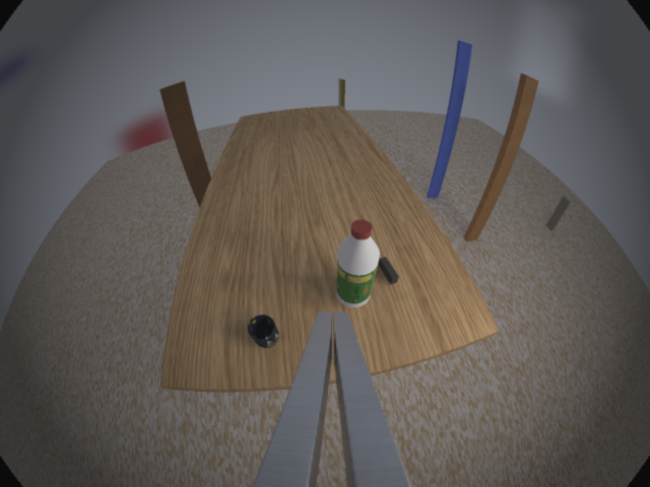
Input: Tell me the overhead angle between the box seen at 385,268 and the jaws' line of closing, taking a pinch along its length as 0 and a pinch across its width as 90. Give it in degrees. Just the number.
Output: 70
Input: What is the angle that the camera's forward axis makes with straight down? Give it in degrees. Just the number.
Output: 43
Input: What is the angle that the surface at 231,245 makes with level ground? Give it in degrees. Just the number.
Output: 0
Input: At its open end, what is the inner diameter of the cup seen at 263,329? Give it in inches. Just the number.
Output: 1.7
